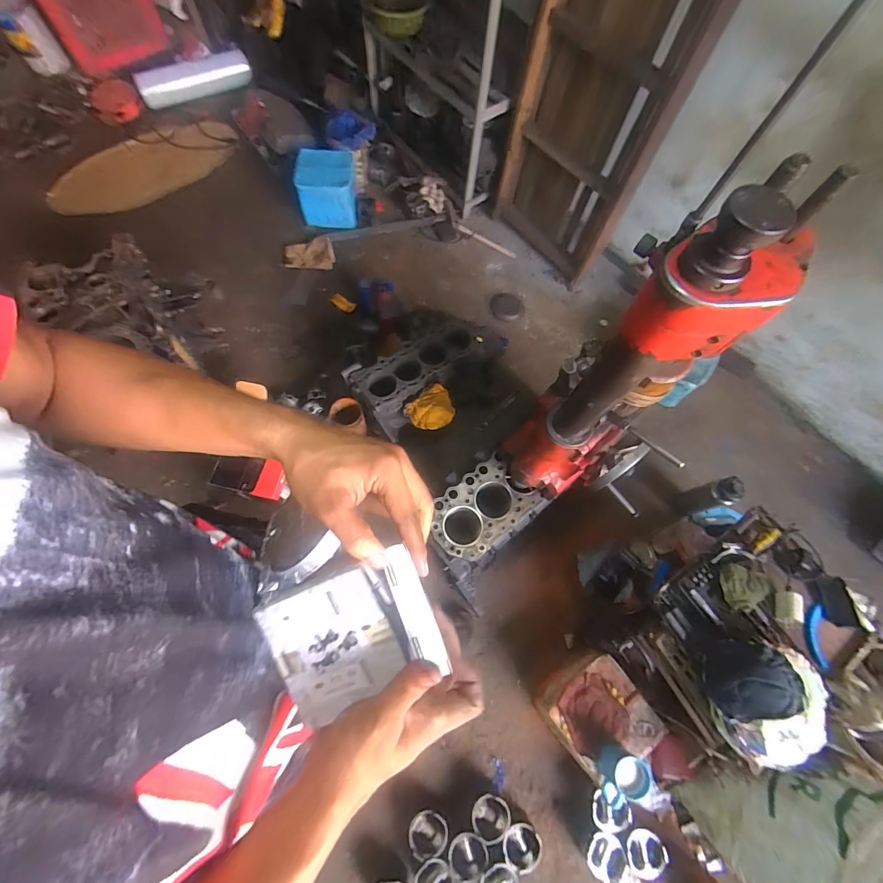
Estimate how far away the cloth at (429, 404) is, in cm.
123.2
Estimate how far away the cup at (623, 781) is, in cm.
92.5
